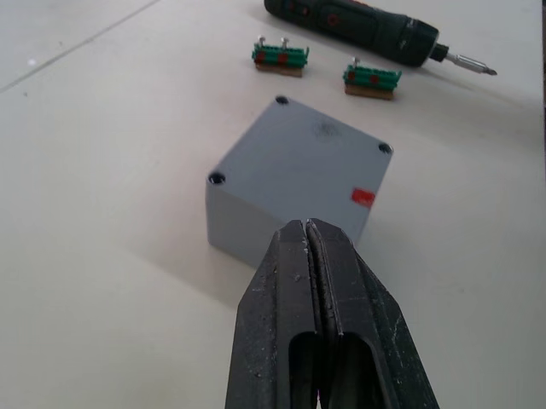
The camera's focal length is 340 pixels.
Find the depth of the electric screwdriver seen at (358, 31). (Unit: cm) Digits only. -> 31.2
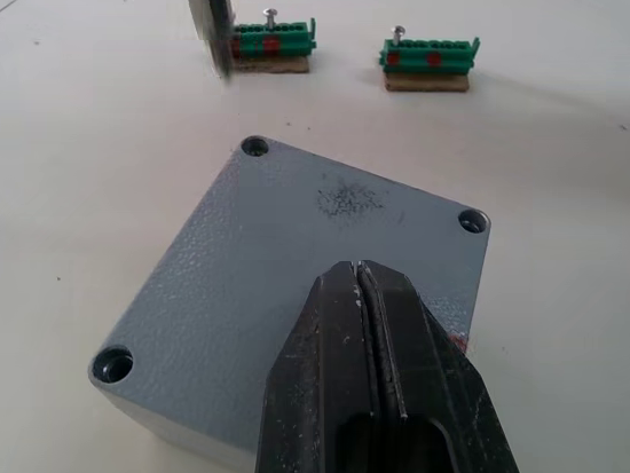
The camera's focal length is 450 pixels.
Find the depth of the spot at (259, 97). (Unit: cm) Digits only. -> 22.1
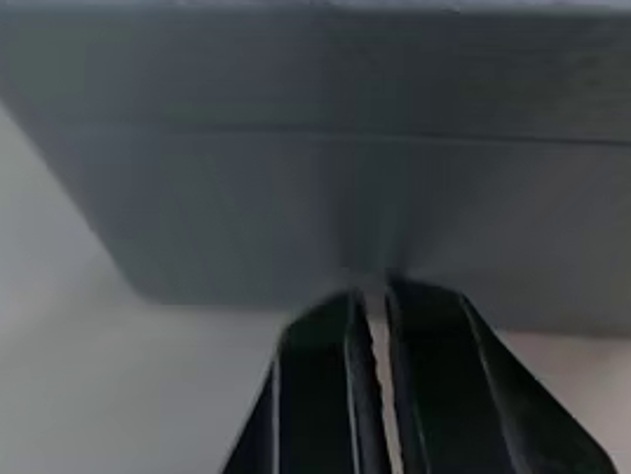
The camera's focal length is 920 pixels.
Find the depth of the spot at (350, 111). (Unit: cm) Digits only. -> 7.4
